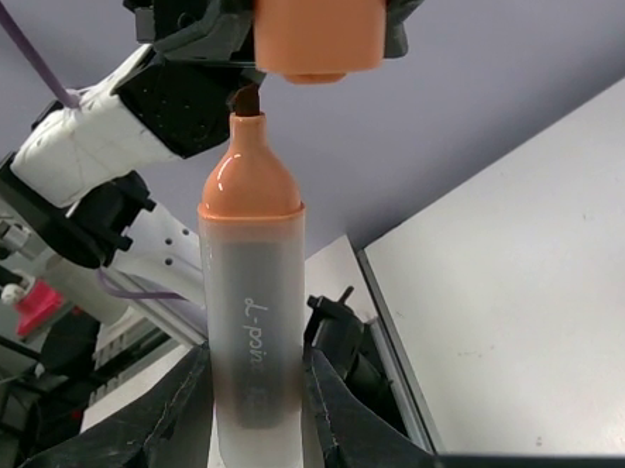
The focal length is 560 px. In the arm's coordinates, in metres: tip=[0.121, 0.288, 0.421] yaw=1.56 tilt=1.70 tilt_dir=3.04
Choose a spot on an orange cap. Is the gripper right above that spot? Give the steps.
Orange cap: at (318, 3)
Spot straight below the gripper: (257, 360)
Offset right in the picture ≈ 0.062 m
Offset up in the picture ≈ 0.002 m
Picture right, in the arm's axes = (cos(yaw), sin(yaw)) = (cos(1.56), sin(1.56)) = (0.011, 1.000)
Picture up, in the arm's axes = (-sin(yaw), cos(yaw)) = (-1.000, 0.011)
Move = offset right · picture right + offset up · picture up = 0.062 · (0.011, 1.000) + 0.002 · (-1.000, 0.011) = (-0.001, 0.062) m
New position = tip + move = (0.121, 0.288) + (-0.001, 0.062) = (0.120, 0.350) m
Length of the move = √((-0.001)² + 0.062²) = 0.062 m
Lined up (within 0.02 m)? 0.062 ≥ 0.02, so no
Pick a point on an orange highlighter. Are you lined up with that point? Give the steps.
Orange highlighter: at (253, 209)
Spot straight below the gripper: (257, 360)
Offset right in the picture ≈ 0.029 m
Offset up in the picture ≈ -0.001 m
Picture right, in the arm's axes = (cos(yaw), sin(yaw)) = (cos(1.56), sin(1.56)) = (0.011, 1.000)
Picture up, in the arm's axes = (-sin(yaw), cos(yaw)) = (-1.000, 0.011)
Move = offset right · picture right + offset up · picture up = 0.029 · (0.011, 1.000) + (-0.001) · (-1.000, 0.011) = (0.001, 0.029) m
New position = tip + move = (0.121, 0.288) + (0.001, 0.029) = (0.122, 0.317) m
Length of the move = √(0.001² + 0.029²) = 0.029 m
Lined up (within 0.02 m)? 0.029 ≥ 0.02, so no
